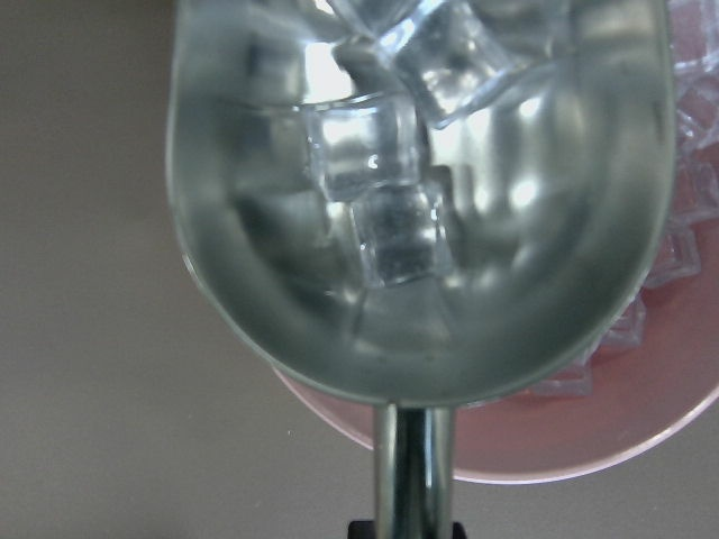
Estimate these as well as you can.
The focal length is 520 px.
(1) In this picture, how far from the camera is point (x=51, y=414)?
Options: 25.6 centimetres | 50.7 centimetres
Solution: 25.6 centimetres
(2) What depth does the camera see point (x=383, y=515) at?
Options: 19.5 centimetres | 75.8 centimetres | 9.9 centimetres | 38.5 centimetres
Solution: 9.9 centimetres
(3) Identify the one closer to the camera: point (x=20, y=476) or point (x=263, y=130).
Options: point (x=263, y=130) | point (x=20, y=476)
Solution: point (x=263, y=130)
